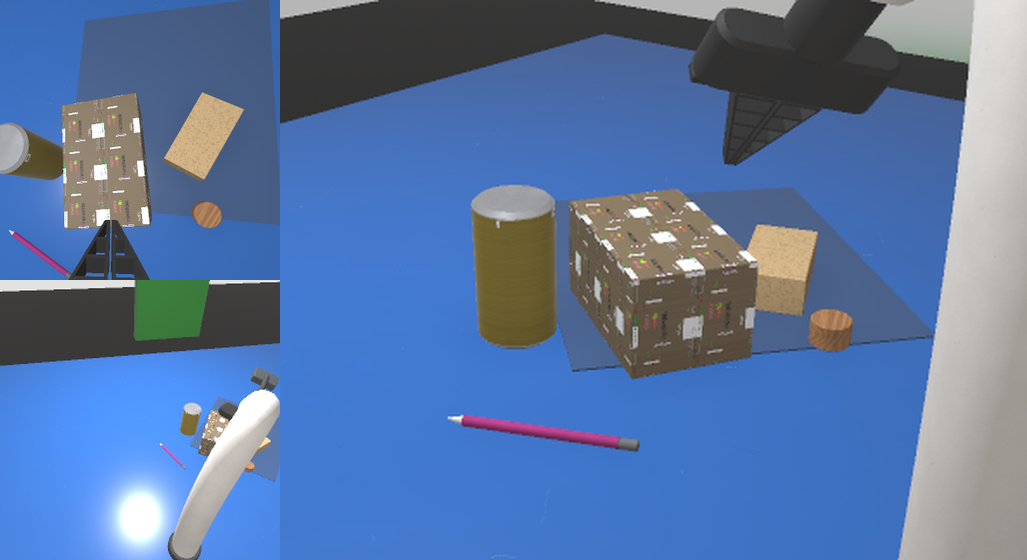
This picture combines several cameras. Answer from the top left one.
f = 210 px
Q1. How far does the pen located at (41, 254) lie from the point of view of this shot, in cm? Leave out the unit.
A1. 30.2

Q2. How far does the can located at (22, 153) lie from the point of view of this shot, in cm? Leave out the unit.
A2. 22.9

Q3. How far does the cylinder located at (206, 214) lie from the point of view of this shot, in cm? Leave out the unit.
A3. 28.8

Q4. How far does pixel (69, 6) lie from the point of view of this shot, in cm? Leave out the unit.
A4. 43.5

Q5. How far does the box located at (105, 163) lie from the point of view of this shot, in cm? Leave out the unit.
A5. 25.1

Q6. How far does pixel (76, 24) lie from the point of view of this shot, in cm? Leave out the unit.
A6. 42.2

